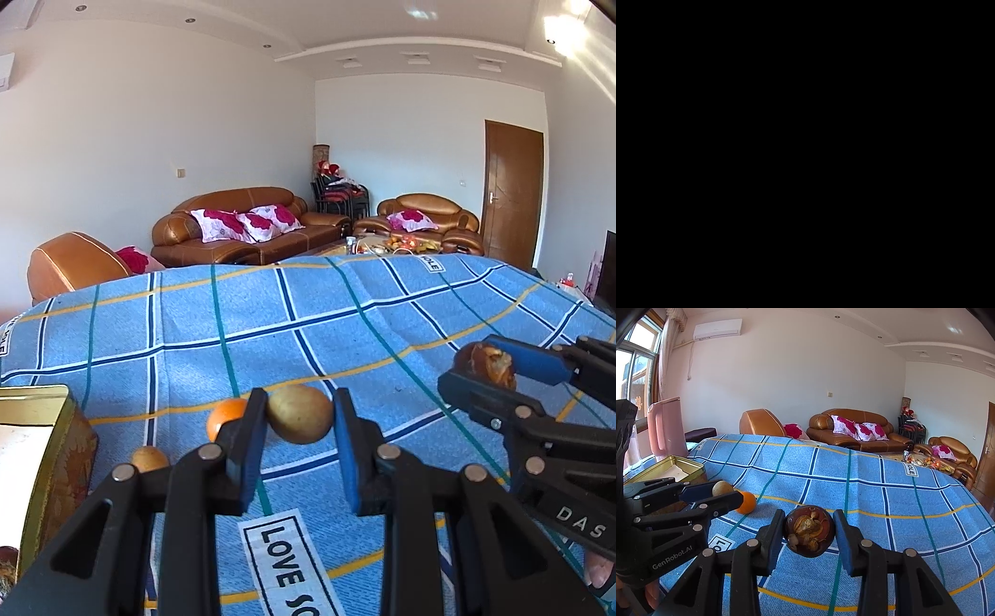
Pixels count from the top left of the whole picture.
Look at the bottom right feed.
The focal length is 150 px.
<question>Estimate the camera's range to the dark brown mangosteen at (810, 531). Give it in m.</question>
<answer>0.094 m</answer>
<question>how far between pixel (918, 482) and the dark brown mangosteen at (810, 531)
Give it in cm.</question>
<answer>30.6 cm</answer>
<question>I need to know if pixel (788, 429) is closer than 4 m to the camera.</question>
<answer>yes</answer>
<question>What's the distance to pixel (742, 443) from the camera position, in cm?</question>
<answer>40.8 cm</answer>
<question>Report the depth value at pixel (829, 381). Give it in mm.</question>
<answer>2606 mm</answer>
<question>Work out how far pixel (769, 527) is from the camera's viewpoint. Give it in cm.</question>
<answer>8.9 cm</answer>
